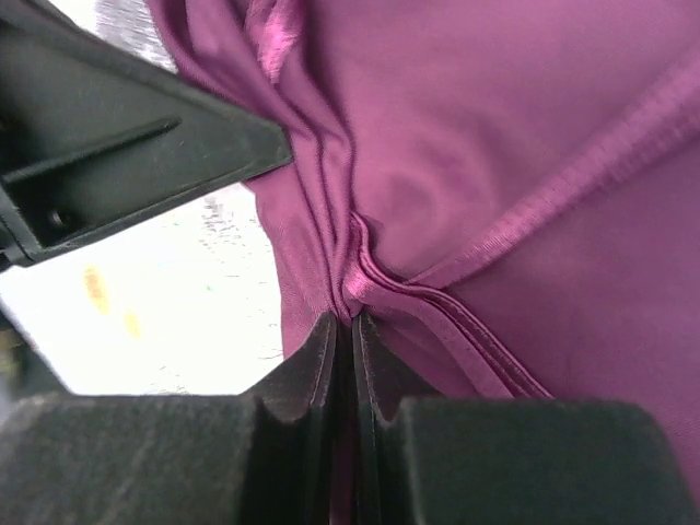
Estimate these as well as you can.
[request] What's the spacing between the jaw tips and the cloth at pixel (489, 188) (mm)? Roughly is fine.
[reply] 65 millimetres.
